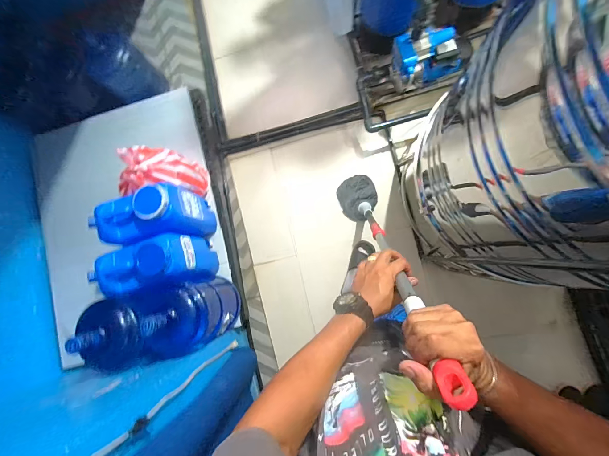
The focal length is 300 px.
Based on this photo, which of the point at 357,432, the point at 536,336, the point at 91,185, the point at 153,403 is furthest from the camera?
the point at 91,185

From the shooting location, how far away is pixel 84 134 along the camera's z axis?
1.573m

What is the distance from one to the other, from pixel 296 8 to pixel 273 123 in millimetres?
683

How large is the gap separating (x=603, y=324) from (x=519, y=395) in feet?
5.472

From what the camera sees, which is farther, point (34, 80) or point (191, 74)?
point (191, 74)

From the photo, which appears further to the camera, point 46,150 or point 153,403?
point 46,150

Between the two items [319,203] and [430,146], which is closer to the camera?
[430,146]

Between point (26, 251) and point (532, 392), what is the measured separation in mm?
1999

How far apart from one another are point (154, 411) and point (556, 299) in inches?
71.13

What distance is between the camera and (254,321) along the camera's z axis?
1.548 metres

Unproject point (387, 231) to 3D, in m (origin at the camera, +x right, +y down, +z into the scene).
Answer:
(0.444, 0.018, 1.577)

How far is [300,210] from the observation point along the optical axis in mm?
1637

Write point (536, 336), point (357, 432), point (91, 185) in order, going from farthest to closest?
point (91, 185) → point (536, 336) → point (357, 432)

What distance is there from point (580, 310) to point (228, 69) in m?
2.286

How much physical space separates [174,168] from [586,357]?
2168 millimetres

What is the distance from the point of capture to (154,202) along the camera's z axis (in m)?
1.039

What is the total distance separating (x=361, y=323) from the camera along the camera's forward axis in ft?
1.675

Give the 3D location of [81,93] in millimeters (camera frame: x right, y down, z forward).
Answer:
(-1104, -665, 1462)

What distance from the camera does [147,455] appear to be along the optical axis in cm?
69.1

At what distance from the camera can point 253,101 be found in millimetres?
1755

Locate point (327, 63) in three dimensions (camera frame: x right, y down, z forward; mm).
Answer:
(139, -997, 1783)

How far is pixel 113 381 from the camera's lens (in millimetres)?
1018

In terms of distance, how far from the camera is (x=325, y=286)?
5.195 ft
